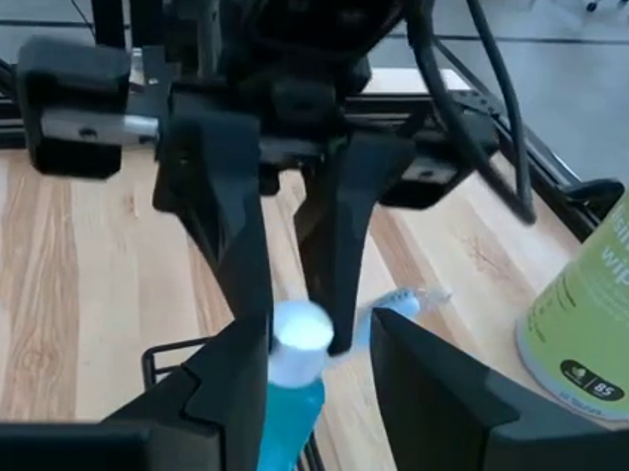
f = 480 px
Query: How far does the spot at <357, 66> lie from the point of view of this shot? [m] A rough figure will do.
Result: 0.19 meters
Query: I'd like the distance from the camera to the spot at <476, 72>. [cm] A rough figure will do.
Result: 296 centimeters
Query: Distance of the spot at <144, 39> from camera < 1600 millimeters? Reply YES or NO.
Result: YES
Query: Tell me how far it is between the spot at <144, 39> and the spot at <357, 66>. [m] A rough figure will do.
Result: 0.67 meters
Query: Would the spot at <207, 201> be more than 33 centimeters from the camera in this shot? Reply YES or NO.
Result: NO
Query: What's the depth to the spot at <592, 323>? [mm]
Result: 337 millimeters
